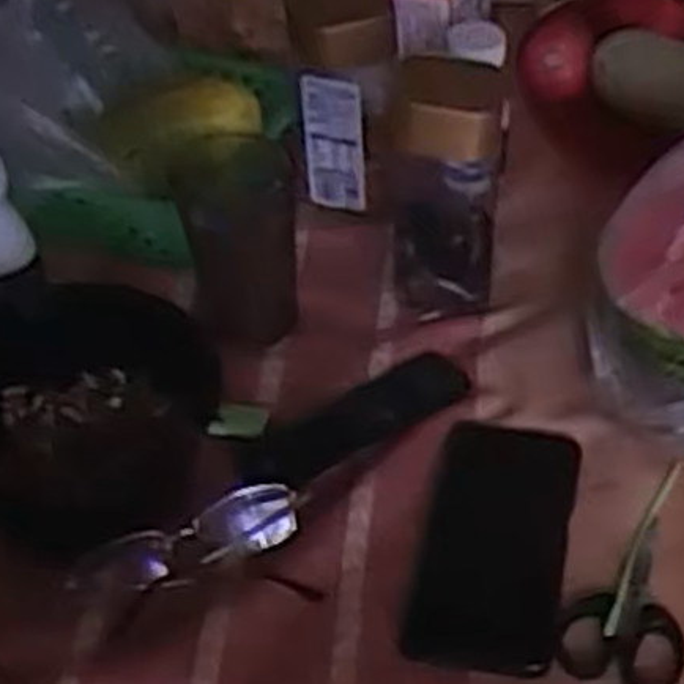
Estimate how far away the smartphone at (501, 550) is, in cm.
67.2
